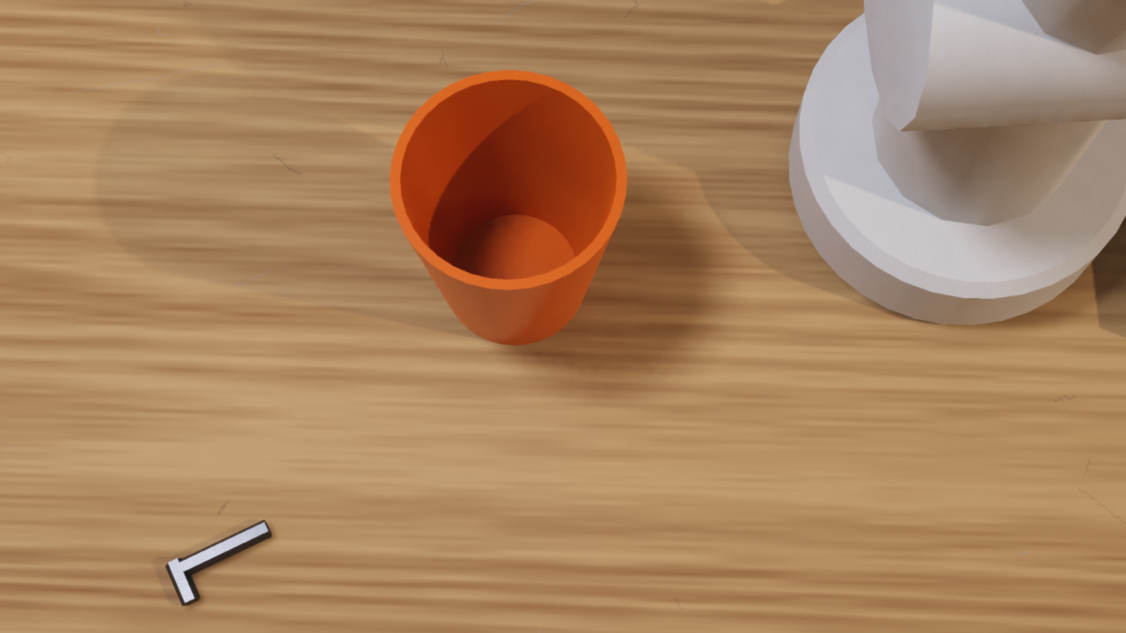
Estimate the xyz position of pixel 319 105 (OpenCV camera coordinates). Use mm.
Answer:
(-83, -72, 593)

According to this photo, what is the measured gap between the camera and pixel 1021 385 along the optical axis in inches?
22.16

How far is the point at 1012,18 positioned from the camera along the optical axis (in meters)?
0.413

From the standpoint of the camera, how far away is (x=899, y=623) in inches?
21.21

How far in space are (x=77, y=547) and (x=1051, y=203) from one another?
1.067 ft

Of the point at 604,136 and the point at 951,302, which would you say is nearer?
the point at 604,136

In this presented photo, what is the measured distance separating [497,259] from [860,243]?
11.9cm

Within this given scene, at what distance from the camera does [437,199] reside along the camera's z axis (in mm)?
536

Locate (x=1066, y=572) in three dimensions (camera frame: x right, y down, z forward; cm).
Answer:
(15.8, 8.1, 54.4)

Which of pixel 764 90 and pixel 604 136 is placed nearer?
pixel 604 136

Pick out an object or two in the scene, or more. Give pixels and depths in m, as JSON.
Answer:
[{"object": "hex key", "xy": [211, 557], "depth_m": 0.539}]

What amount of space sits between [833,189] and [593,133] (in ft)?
0.288

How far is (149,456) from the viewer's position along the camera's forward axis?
0.554 metres

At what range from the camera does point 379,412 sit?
55.9 centimetres

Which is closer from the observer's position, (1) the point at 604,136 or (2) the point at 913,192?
(1) the point at 604,136

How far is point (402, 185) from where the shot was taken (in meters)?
0.495

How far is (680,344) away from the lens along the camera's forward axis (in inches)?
22.32

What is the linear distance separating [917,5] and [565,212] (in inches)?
6.51
